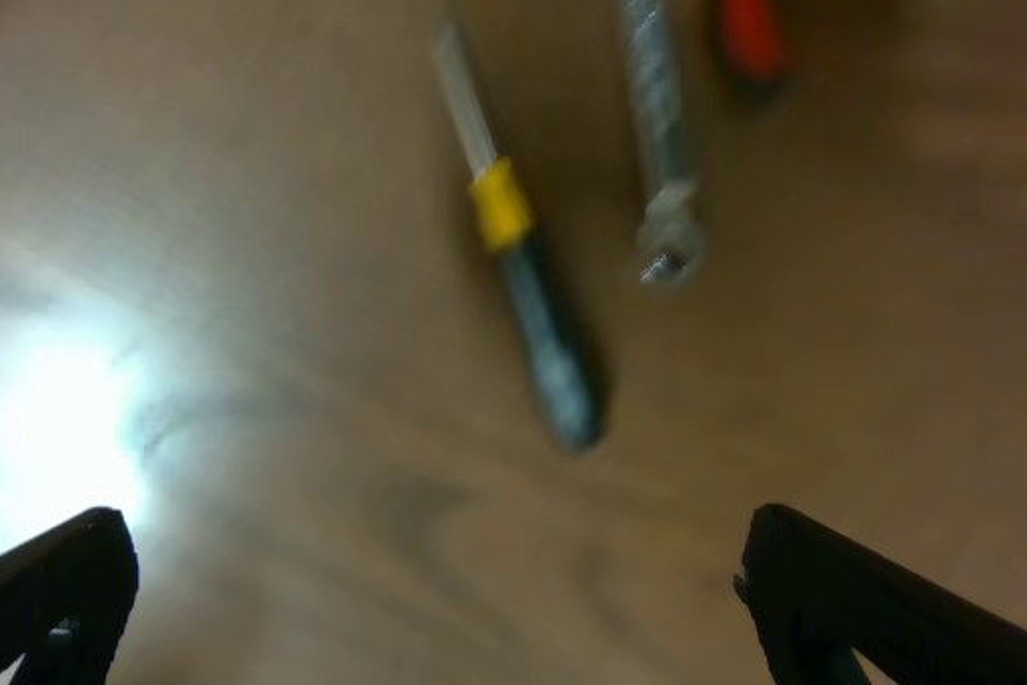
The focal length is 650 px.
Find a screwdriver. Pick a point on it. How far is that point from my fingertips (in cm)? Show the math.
Where the fingertips would meet: pixel (425, 560), depth ~ 9.5 cm
Screwdriver: pixel (505, 221), depth ~ 20.9 cm
Forward = object depth - fingertip depth = 20.9 - 9.5 = 11.4 cm
Right of the fingertips ~ 2.6 cm
Down from the fingertips ~ -6.7 cm
Distance = sqrt(forward**2 + right**2 + down**2) = sqrt(11.4**2 + 2.6**2 + (-6.7)**2) = 13.5 cm
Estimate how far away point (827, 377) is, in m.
0.242
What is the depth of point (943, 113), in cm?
22.6
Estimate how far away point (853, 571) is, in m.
0.072
